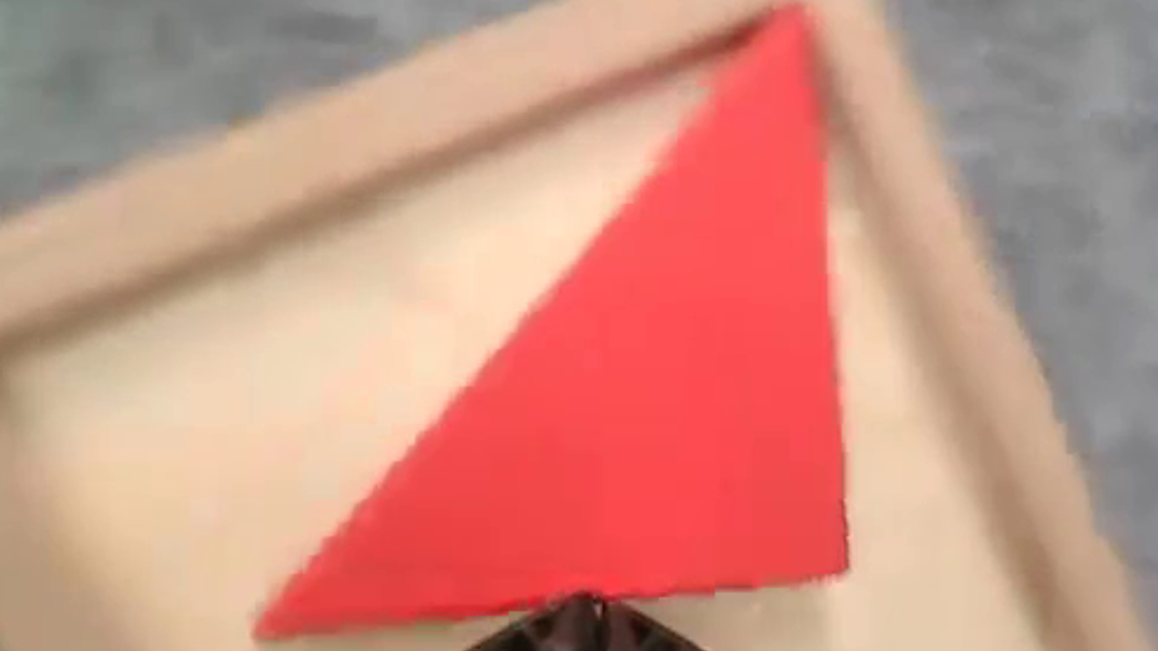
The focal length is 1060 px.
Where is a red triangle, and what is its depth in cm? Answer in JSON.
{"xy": [641, 427], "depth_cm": 13.1}
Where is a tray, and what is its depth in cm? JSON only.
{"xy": [362, 122], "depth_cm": 12.4}
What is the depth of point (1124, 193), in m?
0.153
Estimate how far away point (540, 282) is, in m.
0.132
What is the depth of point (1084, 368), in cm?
15.2
